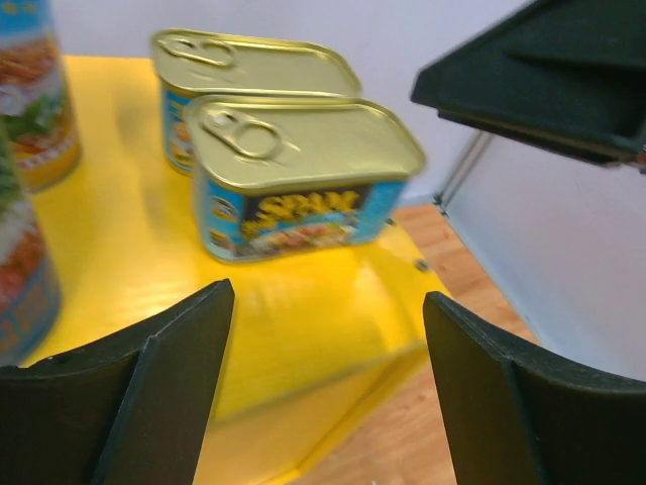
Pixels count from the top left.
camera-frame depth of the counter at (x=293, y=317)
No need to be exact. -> about 165 millimetres
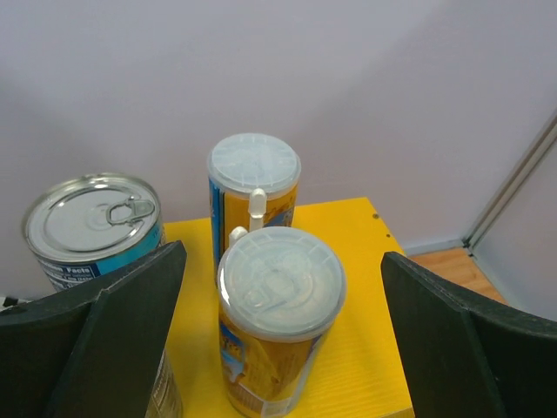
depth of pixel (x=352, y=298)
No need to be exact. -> about 334 millimetres
